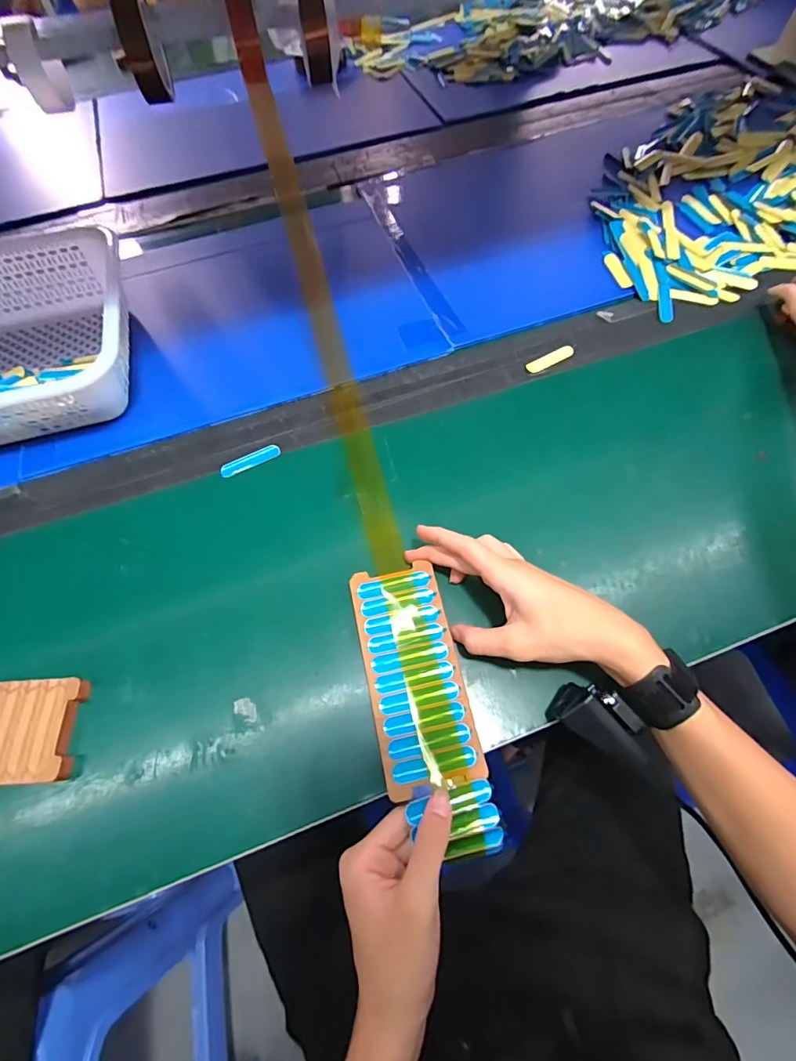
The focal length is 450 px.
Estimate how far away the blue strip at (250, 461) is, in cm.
47.2
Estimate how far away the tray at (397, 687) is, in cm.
35.9
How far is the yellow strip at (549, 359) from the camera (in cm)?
51.6
